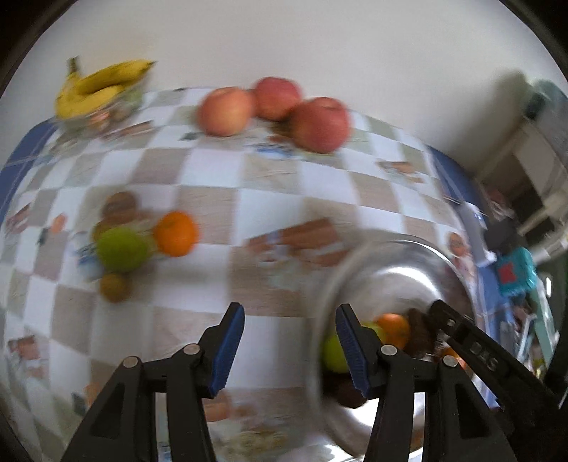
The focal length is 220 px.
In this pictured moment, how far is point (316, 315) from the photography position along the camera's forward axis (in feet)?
0.502

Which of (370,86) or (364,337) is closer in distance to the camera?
(364,337)

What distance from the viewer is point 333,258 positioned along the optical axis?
208mm

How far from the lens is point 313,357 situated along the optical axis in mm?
139

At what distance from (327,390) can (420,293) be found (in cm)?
15.5

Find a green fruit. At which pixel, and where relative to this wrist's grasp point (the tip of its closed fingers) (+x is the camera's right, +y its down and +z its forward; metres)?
(333, 351), offset (0.035, 0.042, 0.019)

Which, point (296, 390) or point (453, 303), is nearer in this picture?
point (296, 390)

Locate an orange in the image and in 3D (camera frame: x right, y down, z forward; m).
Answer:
[394, 328], at (0.092, 0.067, 0.163)

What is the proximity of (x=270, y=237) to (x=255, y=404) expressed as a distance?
0.487ft

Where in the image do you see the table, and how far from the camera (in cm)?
(220, 198), 20.4 cm

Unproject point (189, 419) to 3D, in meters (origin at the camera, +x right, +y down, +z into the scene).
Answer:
(-0.025, 0.044, 0.040)

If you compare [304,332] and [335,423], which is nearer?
[335,423]

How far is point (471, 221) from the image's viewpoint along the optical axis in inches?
11.10

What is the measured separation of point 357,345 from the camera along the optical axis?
3.04 inches

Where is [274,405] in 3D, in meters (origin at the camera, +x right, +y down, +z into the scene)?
(-0.011, 0.127, 0.145)

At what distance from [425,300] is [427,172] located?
258 millimetres

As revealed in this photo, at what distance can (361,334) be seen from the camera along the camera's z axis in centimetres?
8.4

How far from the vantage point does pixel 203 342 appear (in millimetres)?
75

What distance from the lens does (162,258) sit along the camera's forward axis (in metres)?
0.174

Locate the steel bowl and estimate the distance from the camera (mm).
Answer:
[376, 256], 195 mm

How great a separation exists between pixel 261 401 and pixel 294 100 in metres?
0.351
